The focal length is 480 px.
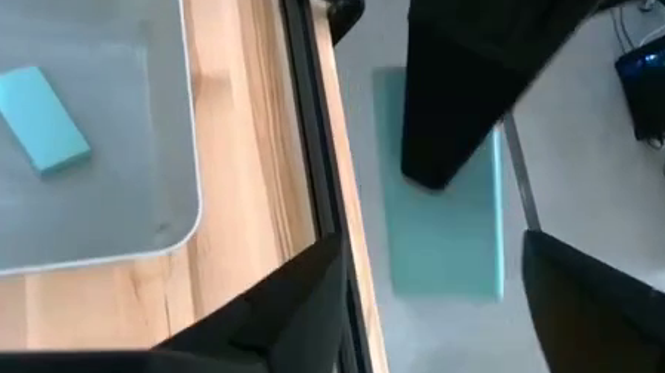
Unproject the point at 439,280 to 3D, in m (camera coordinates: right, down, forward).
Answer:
(0.025, 0.022, 0.110)

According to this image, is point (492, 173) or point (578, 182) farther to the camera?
point (578, 182)

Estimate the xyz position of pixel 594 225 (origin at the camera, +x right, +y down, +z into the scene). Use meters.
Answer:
(1.146, 0.174, 1.976)

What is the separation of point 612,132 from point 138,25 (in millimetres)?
2418

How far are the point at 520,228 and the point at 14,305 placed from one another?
171.4 cm

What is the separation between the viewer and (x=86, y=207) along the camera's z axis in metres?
0.318

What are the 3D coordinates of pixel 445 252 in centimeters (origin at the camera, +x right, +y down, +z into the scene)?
(2.6, 1.5, 10.8)

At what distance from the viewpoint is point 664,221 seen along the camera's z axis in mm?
2250

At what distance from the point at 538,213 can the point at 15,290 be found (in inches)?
71.63

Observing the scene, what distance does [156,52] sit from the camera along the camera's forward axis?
0.333m

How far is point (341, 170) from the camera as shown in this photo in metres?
0.398

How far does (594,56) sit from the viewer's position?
229.8cm

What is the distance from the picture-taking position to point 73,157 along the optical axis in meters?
0.310

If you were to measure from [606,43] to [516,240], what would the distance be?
4.634 ft

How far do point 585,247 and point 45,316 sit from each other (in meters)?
2.038

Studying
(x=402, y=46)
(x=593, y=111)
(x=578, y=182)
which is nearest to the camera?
(x=402, y=46)

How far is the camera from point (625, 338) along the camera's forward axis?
64 mm

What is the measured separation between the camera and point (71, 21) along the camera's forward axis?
0.340 metres

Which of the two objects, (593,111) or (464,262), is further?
(593,111)

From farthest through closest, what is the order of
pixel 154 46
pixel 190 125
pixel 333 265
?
pixel 154 46 → pixel 190 125 → pixel 333 265

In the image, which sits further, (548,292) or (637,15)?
(637,15)

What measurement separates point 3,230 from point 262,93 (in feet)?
0.624

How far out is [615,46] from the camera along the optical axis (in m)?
2.431
